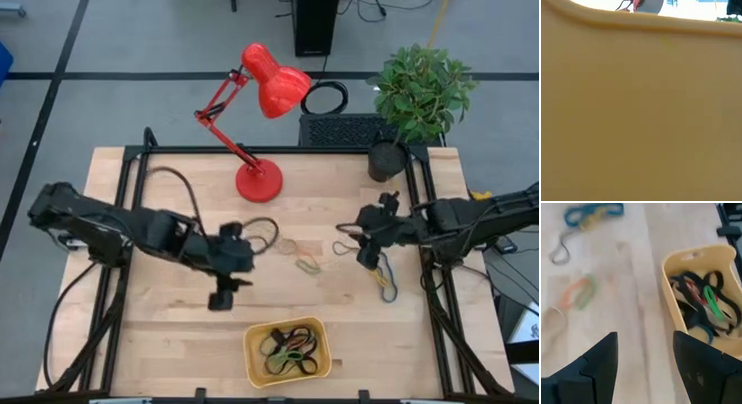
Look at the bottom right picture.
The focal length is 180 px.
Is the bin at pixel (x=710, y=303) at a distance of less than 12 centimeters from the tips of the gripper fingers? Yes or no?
no
